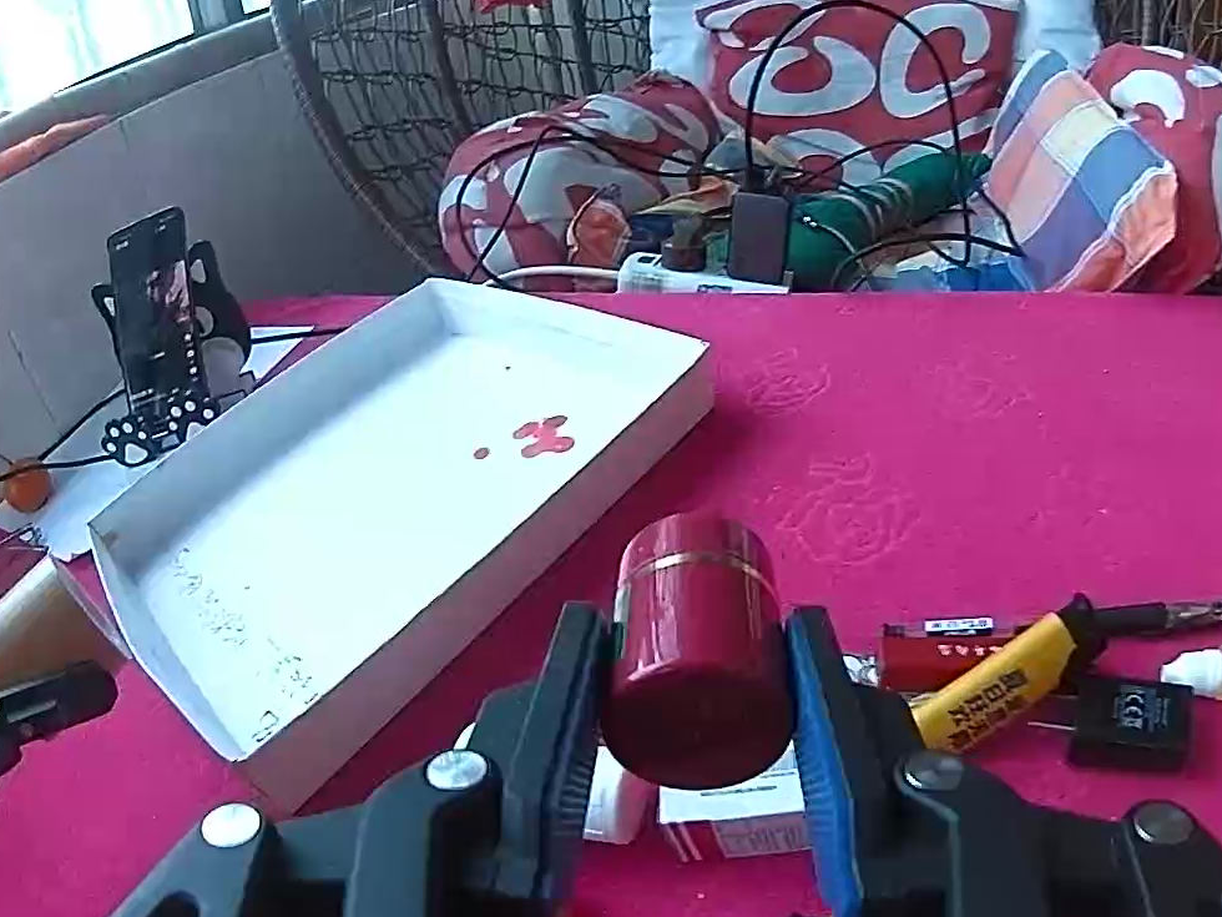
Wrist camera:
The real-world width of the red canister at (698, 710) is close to 0.023 m.
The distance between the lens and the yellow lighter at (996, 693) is 0.221 m.
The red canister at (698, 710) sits 0.100 m from the camera.
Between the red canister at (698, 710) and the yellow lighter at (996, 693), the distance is 0.162 m.
